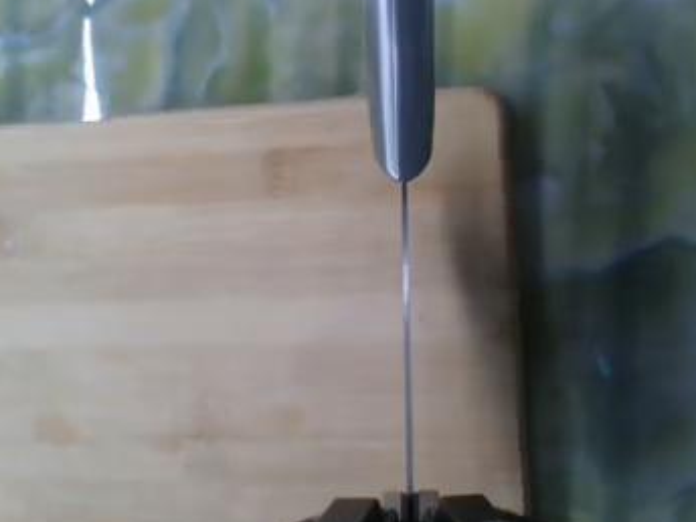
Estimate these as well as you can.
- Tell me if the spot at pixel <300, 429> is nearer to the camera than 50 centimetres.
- yes
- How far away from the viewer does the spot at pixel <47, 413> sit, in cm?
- 43 centimetres
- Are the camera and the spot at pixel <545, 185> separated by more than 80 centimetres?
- no
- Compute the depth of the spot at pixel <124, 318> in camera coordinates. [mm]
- 408 millimetres
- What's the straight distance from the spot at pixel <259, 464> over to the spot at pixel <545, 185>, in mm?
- 168 millimetres
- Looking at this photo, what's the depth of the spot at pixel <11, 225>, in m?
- 0.42 metres
